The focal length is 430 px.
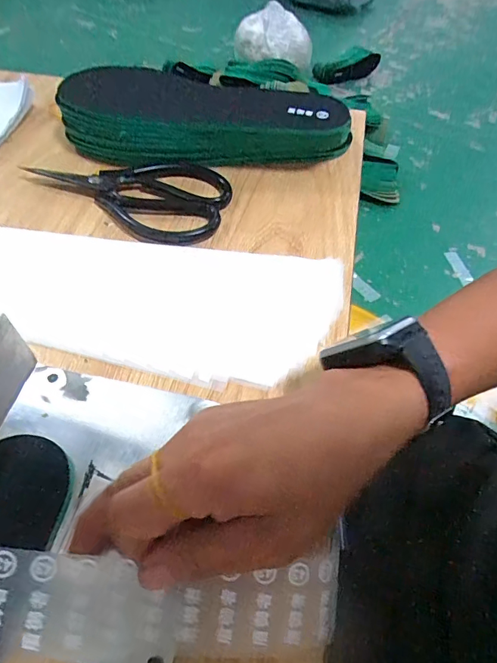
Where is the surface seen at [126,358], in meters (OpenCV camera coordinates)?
(-0.104, 0.023, 0.363)

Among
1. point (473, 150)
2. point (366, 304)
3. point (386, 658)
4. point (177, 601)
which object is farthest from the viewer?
point (473, 150)

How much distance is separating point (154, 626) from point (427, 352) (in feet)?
0.578

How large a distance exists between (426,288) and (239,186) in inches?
47.27

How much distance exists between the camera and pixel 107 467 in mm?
244

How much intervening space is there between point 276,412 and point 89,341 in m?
0.224

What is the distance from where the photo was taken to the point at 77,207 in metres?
0.387

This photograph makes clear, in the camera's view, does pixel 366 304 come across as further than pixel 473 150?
No

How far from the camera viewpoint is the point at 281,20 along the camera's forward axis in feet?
6.899

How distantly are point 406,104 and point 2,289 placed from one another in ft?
7.399

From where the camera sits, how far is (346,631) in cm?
36.2

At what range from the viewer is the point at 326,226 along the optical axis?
385mm

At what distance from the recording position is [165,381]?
28.2 centimetres

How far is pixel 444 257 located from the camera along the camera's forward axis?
5.117 ft

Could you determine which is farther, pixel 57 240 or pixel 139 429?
pixel 57 240

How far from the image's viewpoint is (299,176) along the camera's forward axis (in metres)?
0.418

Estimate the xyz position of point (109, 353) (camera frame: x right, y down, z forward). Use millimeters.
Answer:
(-118, 19, 360)

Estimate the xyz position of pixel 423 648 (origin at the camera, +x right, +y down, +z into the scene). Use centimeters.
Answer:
(13.9, 25.3, 34.2)

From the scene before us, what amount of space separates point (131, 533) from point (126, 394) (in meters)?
0.113

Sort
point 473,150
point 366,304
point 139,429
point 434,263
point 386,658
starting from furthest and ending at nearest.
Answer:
1. point 473,150
2. point 434,263
3. point 366,304
4. point 386,658
5. point 139,429

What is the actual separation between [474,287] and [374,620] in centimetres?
28.4

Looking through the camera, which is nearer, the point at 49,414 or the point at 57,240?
the point at 49,414

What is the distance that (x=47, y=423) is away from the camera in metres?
0.258
